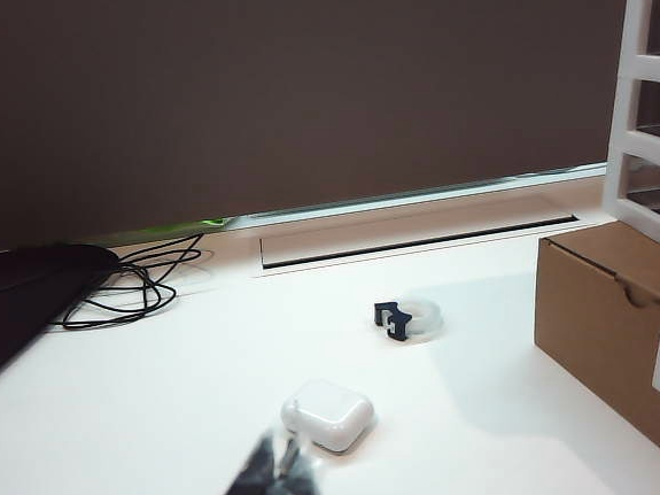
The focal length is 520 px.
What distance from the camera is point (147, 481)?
1.018ft

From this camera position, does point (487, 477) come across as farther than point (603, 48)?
No

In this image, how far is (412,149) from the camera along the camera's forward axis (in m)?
0.692

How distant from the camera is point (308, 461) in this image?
31.4 centimetres

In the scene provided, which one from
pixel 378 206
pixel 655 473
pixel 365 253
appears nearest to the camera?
pixel 655 473

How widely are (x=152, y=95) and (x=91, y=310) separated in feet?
0.879

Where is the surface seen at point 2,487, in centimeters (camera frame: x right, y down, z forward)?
(-19.8, 14.5, 31.5)

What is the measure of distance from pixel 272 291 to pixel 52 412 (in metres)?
0.212

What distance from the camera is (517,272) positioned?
1.650 feet

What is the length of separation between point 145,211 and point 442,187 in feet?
1.312

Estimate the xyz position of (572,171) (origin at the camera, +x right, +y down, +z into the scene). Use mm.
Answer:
(350, -110, 758)

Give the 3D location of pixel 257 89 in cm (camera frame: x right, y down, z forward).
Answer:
(-8.8, -19.3, 63.5)

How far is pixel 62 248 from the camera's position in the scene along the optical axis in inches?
24.24

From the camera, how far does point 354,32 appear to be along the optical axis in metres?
0.623

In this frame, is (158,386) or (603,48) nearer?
(158,386)

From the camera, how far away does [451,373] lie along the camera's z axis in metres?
0.376

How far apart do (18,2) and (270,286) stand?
41.4cm

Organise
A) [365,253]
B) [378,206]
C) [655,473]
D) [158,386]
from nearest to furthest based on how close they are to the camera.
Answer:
[655,473] < [158,386] < [365,253] < [378,206]

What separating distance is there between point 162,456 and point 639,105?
1.260 ft

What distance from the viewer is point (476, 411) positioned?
0.339m

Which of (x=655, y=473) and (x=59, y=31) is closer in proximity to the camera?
(x=655, y=473)

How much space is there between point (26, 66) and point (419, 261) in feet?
1.608

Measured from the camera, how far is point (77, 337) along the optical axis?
18.33 inches
